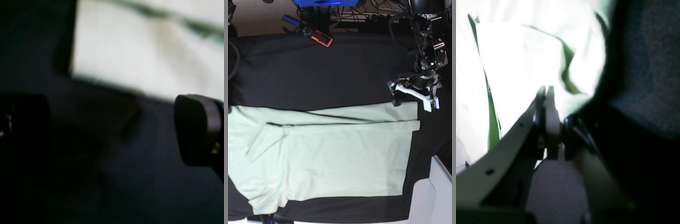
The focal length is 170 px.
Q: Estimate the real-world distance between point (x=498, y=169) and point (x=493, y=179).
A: Approx. 0.2 inches
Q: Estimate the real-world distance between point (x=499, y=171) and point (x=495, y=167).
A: Approx. 0.1 inches
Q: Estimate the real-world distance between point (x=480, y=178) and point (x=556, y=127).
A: Approx. 1.8 inches
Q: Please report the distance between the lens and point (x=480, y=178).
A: Approx. 2.1 inches
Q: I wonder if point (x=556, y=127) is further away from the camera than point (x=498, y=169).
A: Yes
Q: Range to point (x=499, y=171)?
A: Approx. 2.2 inches
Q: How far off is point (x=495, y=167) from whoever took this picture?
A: Approx. 2.3 inches
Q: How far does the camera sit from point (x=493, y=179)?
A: Approx. 2.1 inches
